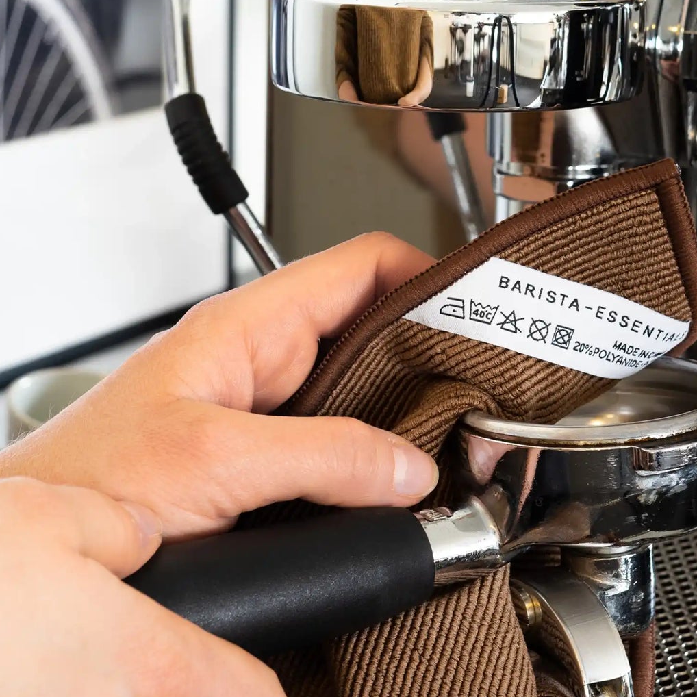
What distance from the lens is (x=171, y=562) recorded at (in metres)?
0.23

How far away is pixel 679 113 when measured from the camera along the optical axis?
359 millimetres

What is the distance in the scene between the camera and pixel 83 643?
0.21 meters

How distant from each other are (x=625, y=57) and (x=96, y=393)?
151mm

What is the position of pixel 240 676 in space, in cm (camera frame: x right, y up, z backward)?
(-2, -6, -23)

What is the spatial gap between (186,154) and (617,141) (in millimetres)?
145

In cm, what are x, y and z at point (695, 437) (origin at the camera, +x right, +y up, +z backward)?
(7, -2, -26)

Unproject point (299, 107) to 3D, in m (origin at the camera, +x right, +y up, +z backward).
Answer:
(-0.02, 0.10, -0.50)

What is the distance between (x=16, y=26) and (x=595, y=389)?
0.65 m

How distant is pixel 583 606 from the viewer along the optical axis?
272 millimetres

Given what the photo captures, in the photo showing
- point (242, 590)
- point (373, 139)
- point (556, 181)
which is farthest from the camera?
point (373, 139)

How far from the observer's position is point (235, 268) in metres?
1.05

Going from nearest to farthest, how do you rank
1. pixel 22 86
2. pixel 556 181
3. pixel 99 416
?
pixel 99 416
pixel 556 181
pixel 22 86

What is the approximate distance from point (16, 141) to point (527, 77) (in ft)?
2.00

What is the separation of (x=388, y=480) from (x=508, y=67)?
10cm

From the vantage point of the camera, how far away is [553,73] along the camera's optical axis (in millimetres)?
291

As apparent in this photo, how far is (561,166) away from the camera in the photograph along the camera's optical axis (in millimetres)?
358

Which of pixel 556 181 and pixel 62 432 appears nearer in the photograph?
pixel 62 432

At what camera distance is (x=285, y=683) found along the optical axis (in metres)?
0.28

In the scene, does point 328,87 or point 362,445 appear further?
point 328,87

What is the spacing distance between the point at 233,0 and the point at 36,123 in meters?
0.22

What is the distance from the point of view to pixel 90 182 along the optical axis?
2.96 ft

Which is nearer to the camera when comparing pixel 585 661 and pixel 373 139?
pixel 585 661
